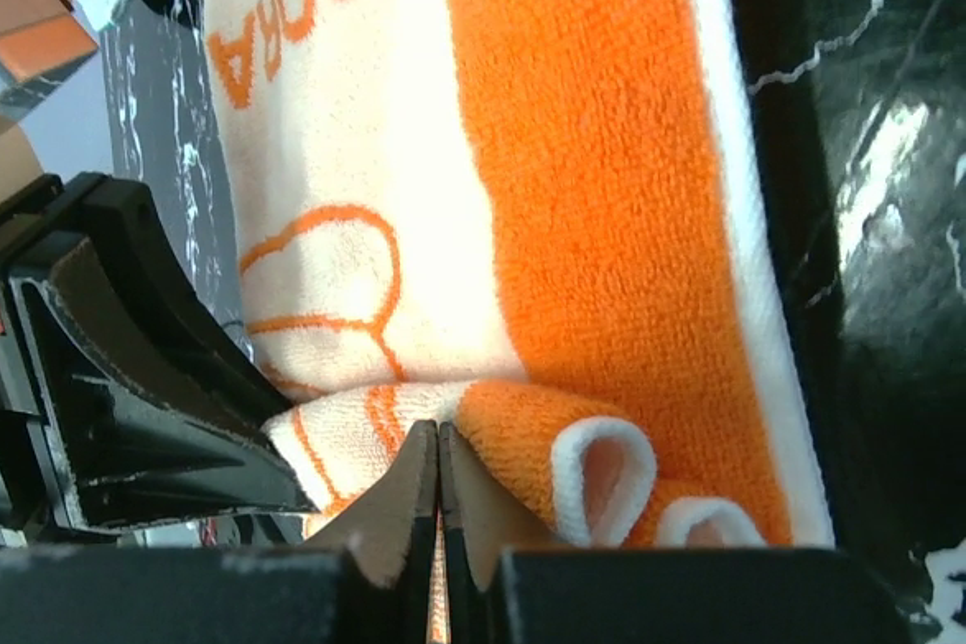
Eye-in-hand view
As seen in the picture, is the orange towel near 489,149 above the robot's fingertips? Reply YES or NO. YES
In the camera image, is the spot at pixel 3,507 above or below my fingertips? below
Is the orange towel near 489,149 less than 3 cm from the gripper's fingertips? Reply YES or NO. NO
